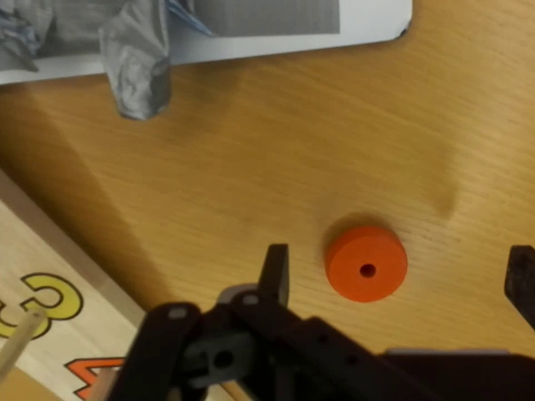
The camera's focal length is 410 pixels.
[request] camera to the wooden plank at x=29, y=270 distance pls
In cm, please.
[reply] Around 15.4 cm.
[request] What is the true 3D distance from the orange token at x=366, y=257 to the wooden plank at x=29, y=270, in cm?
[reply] Around 13.4 cm.
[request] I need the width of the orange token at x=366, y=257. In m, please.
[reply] Around 0.038 m.
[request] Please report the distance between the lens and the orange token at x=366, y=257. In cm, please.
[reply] Around 18.4 cm.
